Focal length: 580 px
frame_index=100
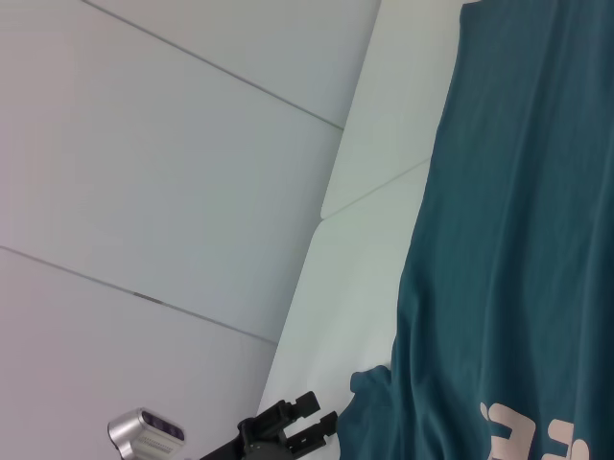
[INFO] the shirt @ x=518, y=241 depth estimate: 443 mm
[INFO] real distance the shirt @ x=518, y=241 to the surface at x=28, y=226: 722 mm
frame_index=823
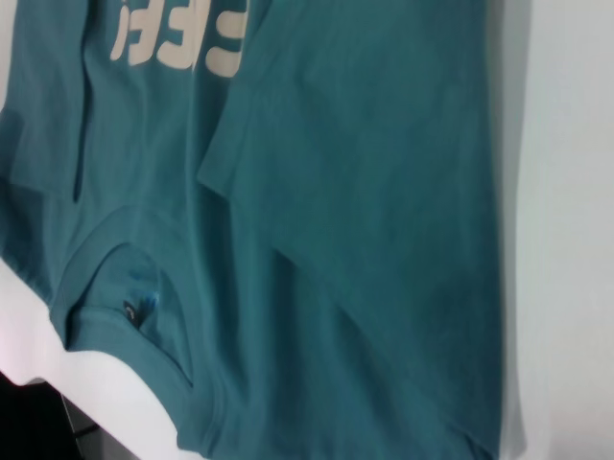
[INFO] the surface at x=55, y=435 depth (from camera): 807 mm
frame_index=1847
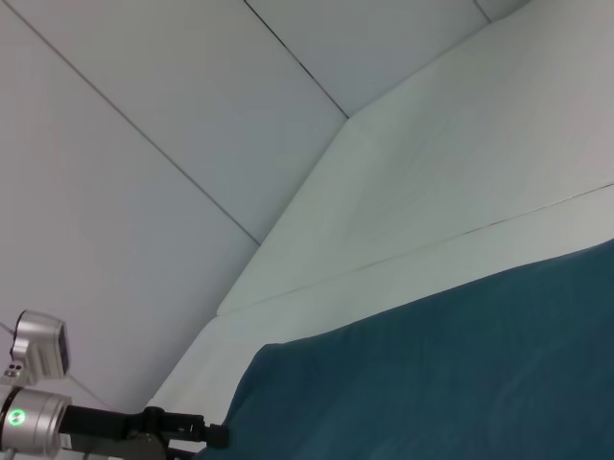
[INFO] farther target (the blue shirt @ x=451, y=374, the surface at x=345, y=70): the surface at x=345, y=70
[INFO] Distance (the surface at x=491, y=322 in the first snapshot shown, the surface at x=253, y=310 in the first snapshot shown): 606 mm
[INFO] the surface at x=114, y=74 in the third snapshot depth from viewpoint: 1049 mm
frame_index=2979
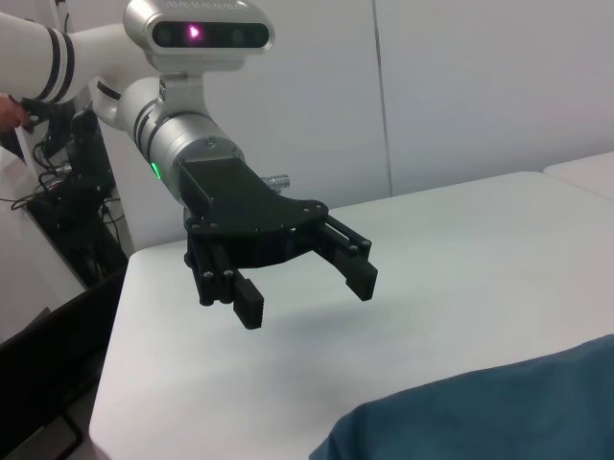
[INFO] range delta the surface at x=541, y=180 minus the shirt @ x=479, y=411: 447 mm
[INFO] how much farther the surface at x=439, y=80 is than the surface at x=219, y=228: 578 mm
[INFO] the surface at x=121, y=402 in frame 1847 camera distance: 993 mm
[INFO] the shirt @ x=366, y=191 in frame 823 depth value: 246 mm
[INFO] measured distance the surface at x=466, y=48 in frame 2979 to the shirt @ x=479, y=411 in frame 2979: 654 mm
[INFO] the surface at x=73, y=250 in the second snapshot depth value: 432 mm
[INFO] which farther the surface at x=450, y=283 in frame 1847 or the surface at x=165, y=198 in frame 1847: the surface at x=165, y=198 in frame 1847
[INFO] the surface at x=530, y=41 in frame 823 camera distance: 205 mm
